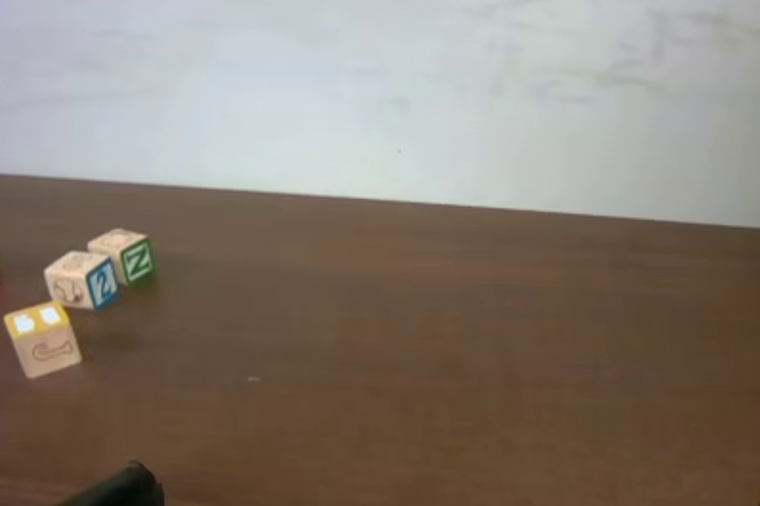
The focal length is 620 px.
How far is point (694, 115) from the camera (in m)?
0.571
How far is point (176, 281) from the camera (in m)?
0.468
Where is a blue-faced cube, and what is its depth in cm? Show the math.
Location: (83, 285)
Edge pixels: (81, 253), (81, 308)
Apparent span = 308 − 253 = 55 px
Actual span ≈ 3.9 cm
Distance from the camera = focal length × actual span ÷ apparent span = 620 × 3.9 ÷ 55 = 44.0 cm
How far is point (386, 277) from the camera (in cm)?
49.1
